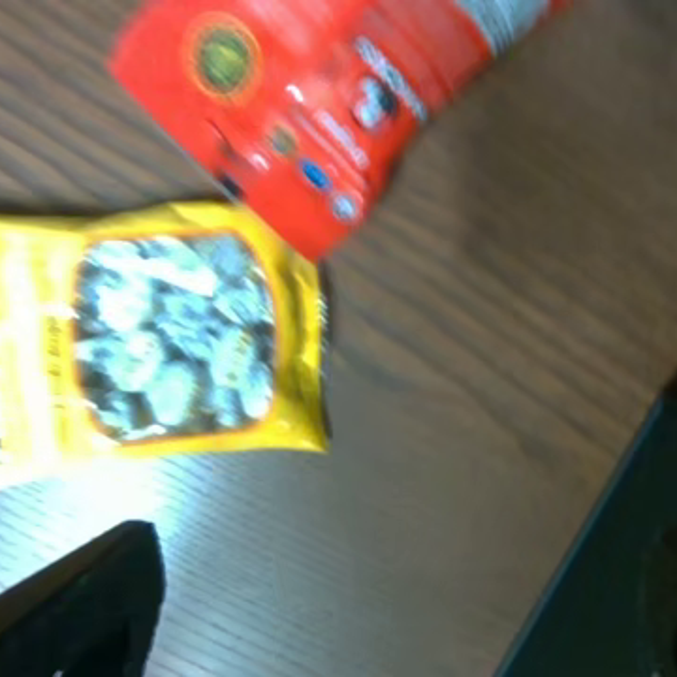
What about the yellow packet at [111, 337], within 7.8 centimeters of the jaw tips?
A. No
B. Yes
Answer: A. No
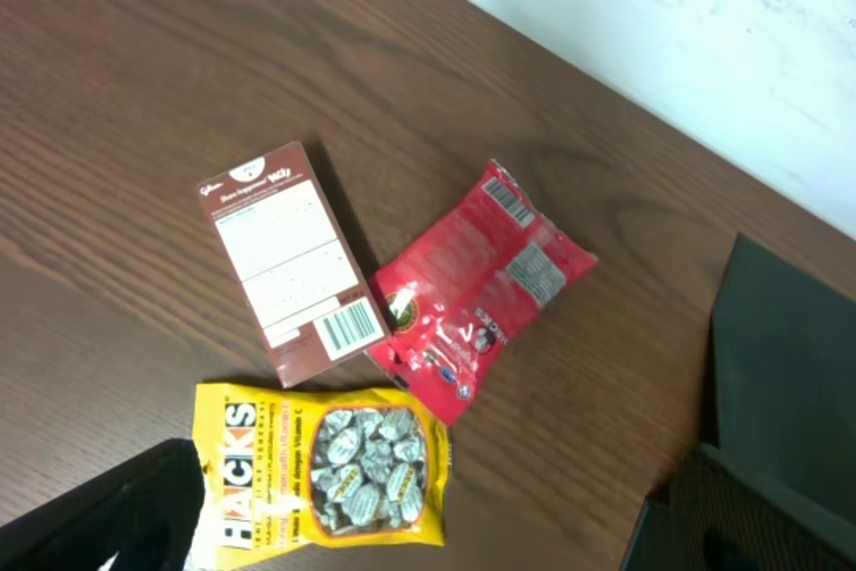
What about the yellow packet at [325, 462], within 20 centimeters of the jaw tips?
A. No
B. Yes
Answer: A. No
